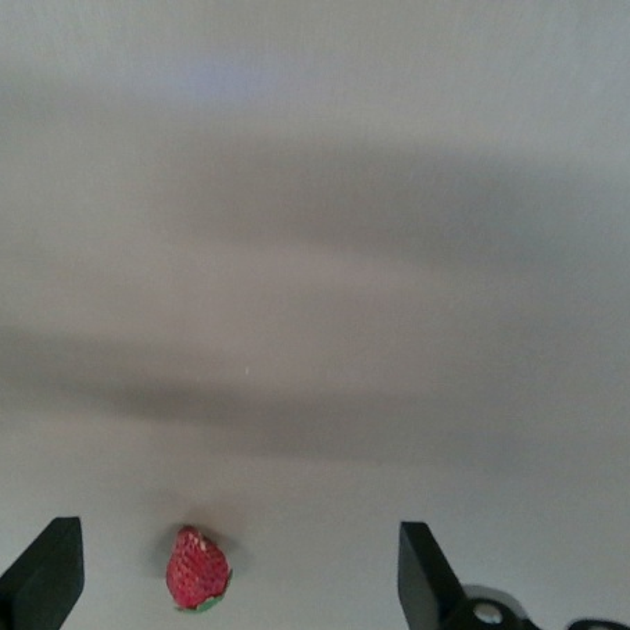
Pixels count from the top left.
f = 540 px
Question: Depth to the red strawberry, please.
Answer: 24.8 cm.

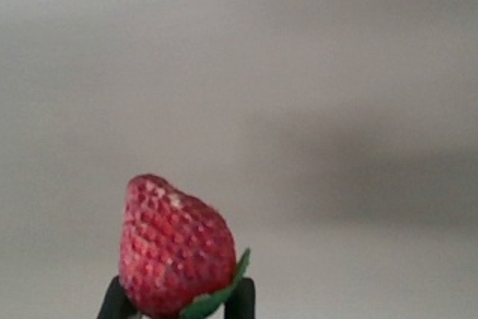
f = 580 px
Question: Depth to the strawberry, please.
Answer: 13.8 cm.

